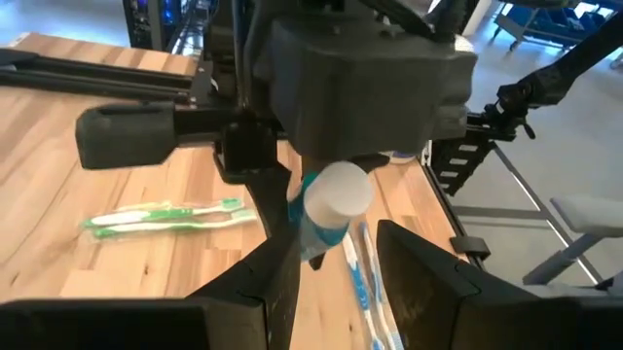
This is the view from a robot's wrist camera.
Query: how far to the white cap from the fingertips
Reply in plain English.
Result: The distance separating the white cap from the fingertips is 1.4 cm.
